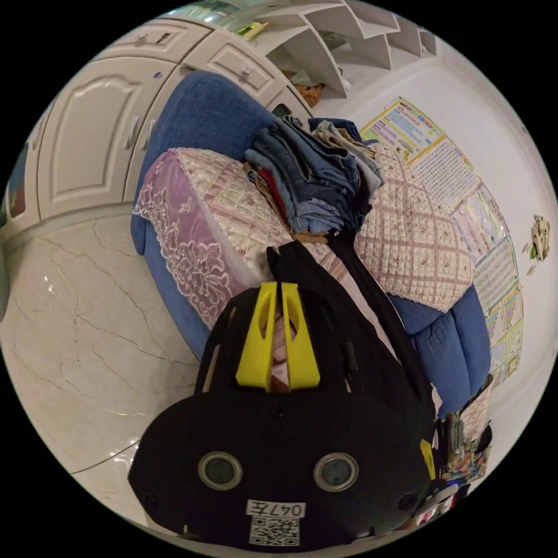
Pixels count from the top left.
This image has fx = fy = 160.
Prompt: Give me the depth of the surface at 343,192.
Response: Looks like 51.6 centimetres.

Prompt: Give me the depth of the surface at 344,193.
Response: Looks like 52.0 centimetres.

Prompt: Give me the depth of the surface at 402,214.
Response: Looks like 82.7 centimetres.

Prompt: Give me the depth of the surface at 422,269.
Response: Looks like 80.7 centimetres.

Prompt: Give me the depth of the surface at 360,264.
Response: Looks like 85.2 centimetres.

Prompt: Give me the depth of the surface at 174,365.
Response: Looks like 68.9 centimetres.

